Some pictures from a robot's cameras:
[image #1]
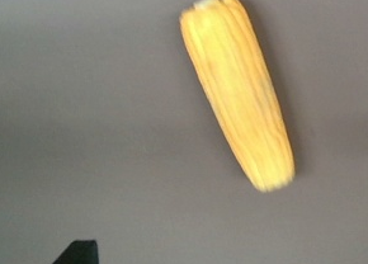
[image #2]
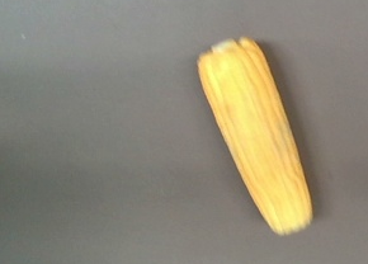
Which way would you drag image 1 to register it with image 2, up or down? down
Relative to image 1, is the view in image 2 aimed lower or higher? higher
